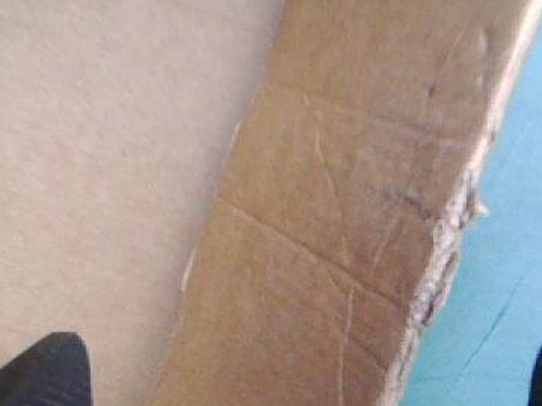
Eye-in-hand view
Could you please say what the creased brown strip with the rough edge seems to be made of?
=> It seems to be made of cardboard.
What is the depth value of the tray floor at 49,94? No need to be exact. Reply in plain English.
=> The depth is 254 millimeters.
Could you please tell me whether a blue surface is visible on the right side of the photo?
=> Yes, it is.
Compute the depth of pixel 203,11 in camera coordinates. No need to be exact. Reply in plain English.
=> Close to 249 millimeters.
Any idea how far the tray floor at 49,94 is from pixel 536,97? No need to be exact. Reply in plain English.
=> Somewhere around 163 millimeters.
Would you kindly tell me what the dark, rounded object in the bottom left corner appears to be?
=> It appears to be the tip of one of the gripper's fingers.
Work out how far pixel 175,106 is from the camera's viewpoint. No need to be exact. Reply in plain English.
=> Pixel 175,106 sits about 252 millimeters away.
